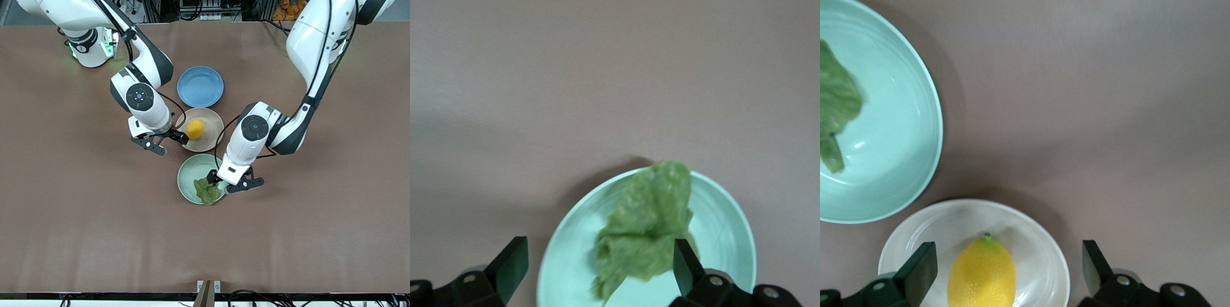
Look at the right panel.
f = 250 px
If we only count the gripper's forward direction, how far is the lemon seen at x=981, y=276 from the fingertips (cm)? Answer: 5.7 cm
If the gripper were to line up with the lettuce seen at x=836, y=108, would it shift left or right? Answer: left
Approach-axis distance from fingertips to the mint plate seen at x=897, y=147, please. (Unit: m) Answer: 0.099 m
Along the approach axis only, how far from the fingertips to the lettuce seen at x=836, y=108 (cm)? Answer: 8.7 cm
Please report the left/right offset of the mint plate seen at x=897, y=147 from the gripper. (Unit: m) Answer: 0.122 m left
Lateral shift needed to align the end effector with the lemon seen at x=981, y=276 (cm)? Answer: 3.0 cm left
